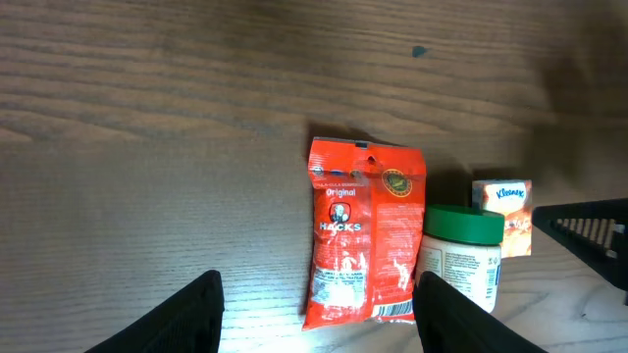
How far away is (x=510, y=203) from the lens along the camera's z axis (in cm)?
29.2

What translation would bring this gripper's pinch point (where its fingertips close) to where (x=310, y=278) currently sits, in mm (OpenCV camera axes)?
(-5, 53, 177)

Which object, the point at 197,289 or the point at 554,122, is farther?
the point at 554,122

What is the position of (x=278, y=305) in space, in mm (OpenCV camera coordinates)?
(-34, 114, 281)

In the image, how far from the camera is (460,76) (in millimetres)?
309

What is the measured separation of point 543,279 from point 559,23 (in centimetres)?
27.7

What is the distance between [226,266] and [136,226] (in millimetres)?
77

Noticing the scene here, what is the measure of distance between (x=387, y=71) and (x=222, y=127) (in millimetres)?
155

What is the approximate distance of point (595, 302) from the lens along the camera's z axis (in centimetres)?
36.9

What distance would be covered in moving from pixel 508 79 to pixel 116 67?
0.36 m

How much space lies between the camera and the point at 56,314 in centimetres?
24.1

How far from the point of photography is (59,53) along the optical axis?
0.23 m

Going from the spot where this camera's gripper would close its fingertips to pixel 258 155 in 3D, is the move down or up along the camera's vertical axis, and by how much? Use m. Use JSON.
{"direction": "up", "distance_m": 0.052}

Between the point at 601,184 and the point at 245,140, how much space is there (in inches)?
15.61

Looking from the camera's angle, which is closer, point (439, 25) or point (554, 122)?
point (439, 25)

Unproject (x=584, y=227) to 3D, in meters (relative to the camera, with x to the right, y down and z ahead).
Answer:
(0.226, 0.043, 0.266)

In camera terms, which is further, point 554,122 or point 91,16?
point 554,122

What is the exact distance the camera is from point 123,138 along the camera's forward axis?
0.24m

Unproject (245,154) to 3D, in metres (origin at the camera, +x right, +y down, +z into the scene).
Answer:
(-0.059, -0.019, 0.266)

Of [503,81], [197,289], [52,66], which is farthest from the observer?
[503,81]

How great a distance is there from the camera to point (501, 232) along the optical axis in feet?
0.86

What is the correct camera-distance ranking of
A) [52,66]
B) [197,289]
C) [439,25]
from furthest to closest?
[439,25] > [52,66] > [197,289]

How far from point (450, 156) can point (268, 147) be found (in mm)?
177

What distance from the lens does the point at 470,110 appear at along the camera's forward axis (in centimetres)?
31.4

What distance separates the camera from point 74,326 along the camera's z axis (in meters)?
0.24

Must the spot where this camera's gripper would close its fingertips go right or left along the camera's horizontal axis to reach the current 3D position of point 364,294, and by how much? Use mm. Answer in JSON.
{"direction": "right", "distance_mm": 40}

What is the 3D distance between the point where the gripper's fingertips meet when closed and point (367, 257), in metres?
0.17
